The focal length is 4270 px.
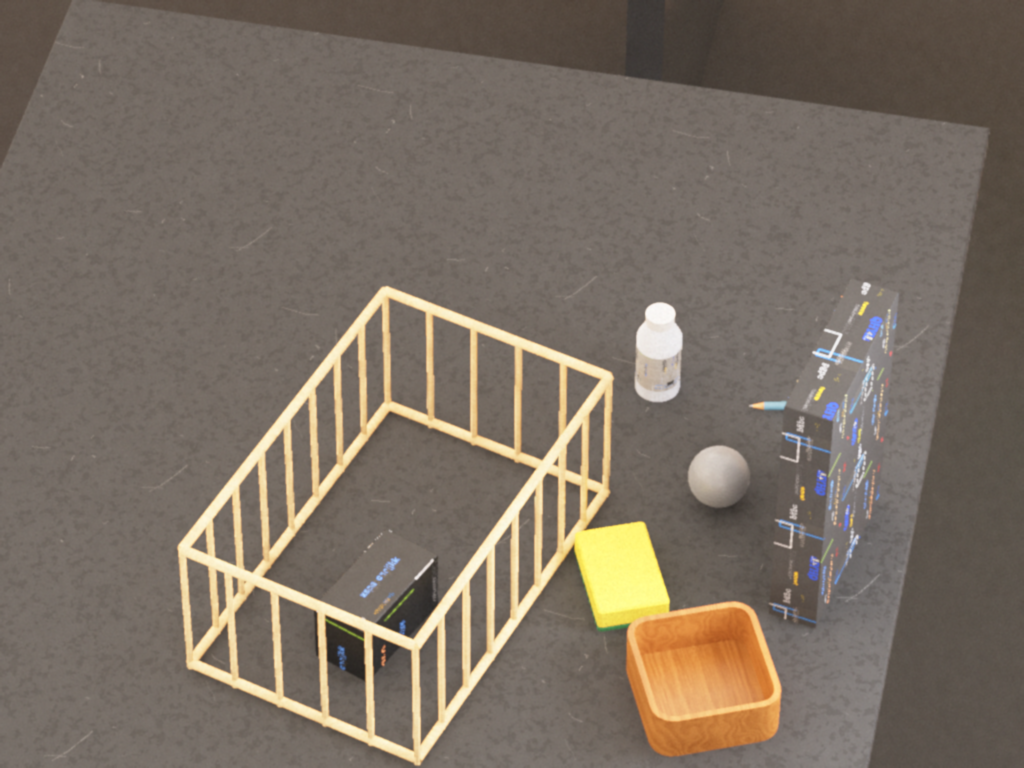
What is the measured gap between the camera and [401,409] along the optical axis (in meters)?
4.505

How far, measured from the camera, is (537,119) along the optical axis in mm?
4833

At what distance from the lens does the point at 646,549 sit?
4343mm

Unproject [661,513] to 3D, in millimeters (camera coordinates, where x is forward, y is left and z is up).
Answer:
(4418, -155, -134)

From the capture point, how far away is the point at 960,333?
231.00 inches

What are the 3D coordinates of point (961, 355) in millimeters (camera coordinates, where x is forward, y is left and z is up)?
(5838, -614, 39)

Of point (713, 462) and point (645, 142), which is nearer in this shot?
point (713, 462)

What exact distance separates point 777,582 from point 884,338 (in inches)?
10.80

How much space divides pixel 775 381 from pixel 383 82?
25.05 inches

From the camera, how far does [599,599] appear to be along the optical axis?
14.094ft

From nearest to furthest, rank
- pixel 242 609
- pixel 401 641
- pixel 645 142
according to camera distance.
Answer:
pixel 401 641
pixel 242 609
pixel 645 142

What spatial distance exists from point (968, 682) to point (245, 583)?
4.595 ft

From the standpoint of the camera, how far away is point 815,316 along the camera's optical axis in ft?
15.151

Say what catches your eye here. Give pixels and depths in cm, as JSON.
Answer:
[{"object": "bin", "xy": [703, 679], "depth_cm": 426.0}, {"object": "bottle", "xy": [658, 355], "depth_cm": 447.8}]

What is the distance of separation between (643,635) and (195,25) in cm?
107.5

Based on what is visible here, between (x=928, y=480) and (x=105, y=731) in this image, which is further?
(x=928, y=480)

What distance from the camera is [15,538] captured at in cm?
439.0

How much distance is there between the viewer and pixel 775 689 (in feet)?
13.729
